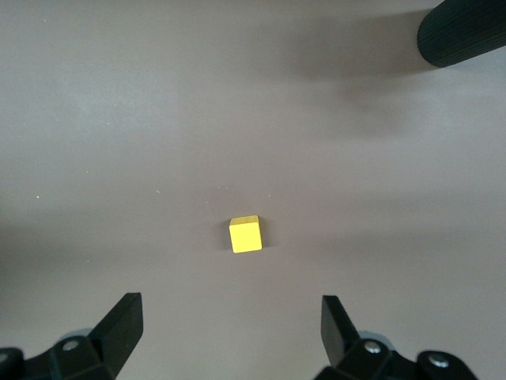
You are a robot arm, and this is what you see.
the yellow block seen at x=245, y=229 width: 5 centimeters
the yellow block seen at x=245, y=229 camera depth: 51 centimeters
